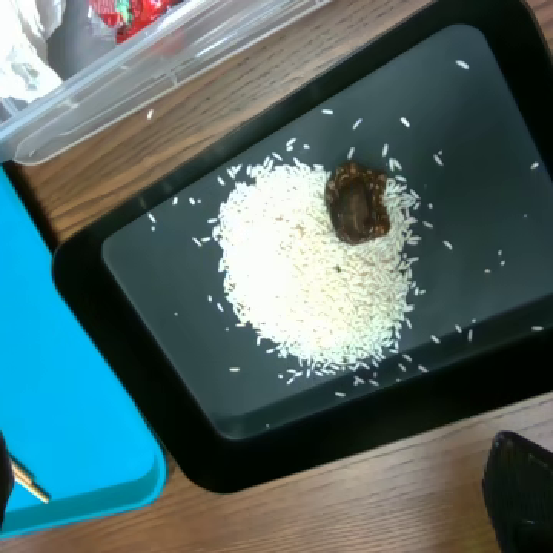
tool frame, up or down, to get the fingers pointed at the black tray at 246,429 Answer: down
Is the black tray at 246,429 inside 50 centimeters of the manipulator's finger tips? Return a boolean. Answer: true
